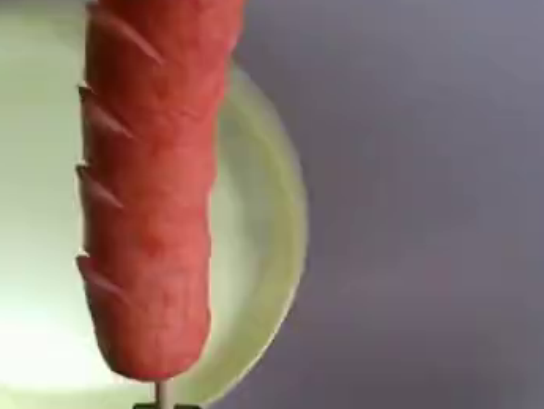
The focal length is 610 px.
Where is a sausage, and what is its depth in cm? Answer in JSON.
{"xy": [164, 18], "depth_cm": 9.5}
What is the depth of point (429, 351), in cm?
30.2
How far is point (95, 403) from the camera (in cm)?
27.3
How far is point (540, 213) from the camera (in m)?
0.273
